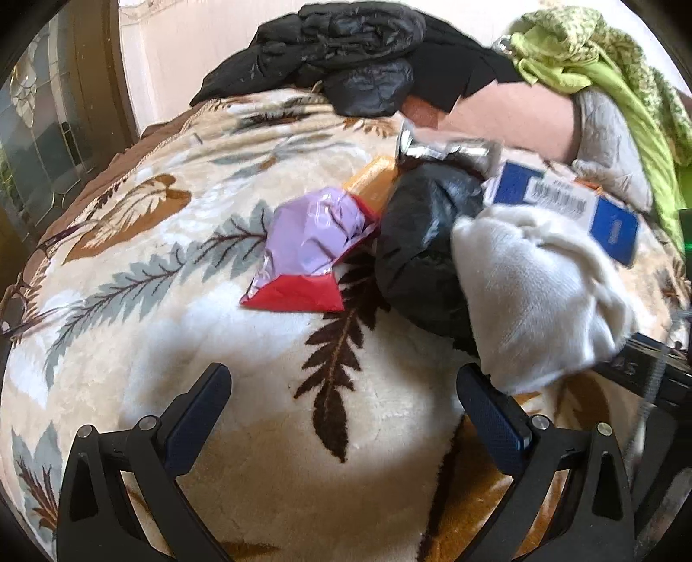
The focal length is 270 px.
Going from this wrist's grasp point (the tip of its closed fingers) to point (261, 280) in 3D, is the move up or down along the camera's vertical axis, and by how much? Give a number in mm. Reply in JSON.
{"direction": "up", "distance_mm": 39}

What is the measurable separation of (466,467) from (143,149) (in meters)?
0.573

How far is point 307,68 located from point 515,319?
531 mm

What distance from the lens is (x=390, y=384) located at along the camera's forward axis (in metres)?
0.107

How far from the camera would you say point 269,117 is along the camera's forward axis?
0.353 meters

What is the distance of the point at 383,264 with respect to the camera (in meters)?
0.117

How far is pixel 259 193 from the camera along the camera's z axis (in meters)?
0.174

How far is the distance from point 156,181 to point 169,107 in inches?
31.93

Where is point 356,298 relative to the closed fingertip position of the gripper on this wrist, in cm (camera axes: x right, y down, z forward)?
(0.6, -3.0, 0.7)

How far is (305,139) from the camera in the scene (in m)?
0.299

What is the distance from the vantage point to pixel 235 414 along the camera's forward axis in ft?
0.311

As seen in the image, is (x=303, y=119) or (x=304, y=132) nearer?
(x=304, y=132)

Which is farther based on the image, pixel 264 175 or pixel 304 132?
pixel 304 132

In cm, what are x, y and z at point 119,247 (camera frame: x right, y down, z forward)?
(-19.3, -3.6, 16.6)

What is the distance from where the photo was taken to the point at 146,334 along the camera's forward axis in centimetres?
11.5

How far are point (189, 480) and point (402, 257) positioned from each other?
0.430ft

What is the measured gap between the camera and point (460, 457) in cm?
8.4

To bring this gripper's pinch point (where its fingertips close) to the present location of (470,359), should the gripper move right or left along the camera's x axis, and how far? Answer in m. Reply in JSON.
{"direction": "right", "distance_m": 0.060}

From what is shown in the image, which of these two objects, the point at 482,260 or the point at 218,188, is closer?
the point at 482,260

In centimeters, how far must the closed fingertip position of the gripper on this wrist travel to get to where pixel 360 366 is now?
1.9

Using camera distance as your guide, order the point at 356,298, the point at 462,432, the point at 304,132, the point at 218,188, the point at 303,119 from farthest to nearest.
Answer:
the point at 303,119 → the point at 304,132 → the point at 218,188 → the point at 356,298 → the point at 462,432

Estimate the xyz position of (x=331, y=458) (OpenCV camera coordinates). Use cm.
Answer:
(-0.5, 6.4, 8.6)

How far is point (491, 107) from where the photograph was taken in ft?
1.249

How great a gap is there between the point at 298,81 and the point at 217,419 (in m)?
0.548

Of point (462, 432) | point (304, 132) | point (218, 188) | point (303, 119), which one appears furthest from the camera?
point (303, 119)

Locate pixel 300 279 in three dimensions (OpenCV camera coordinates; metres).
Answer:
(-0.021, -0.005, 0.127)

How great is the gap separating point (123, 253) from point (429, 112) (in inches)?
20.99
